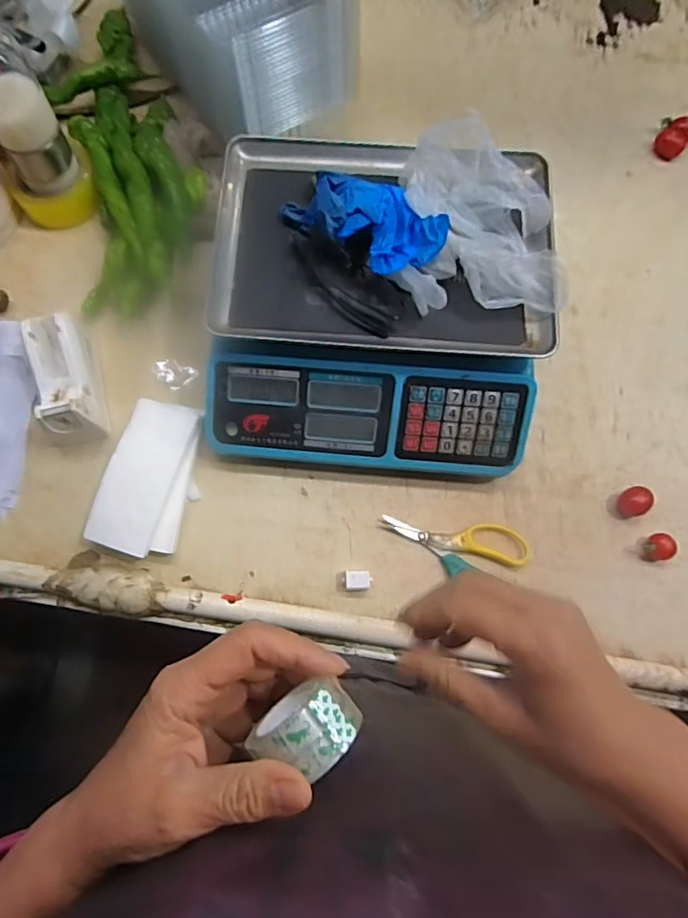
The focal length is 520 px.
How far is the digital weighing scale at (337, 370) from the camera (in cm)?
55.5
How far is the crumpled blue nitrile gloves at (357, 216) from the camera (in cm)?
49.1
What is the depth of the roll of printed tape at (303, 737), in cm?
23.4
